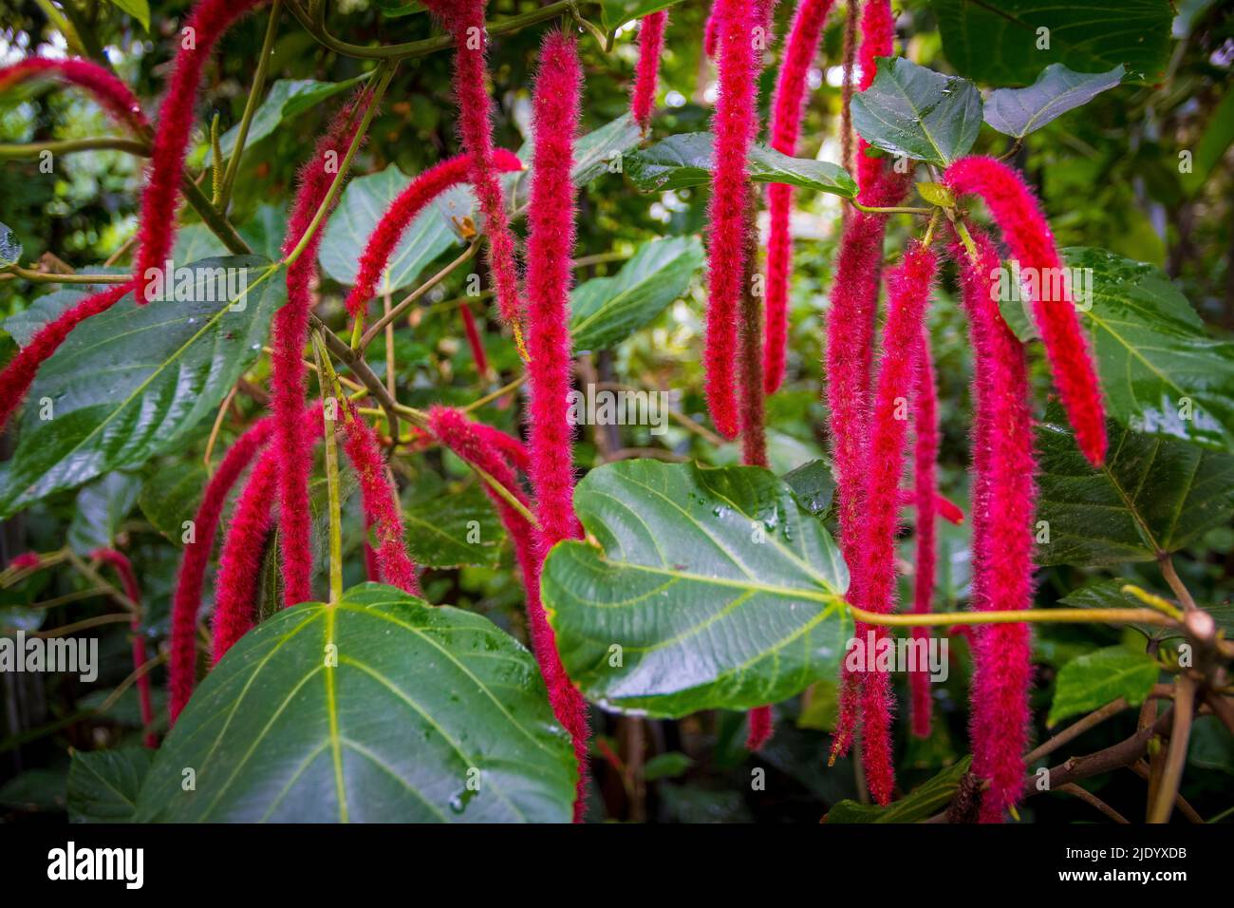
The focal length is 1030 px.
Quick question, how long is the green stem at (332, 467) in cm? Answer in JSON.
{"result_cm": 10.2}
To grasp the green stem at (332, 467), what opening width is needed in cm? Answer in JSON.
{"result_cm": 0.4}
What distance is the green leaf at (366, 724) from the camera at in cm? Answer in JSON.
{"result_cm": 31.5}
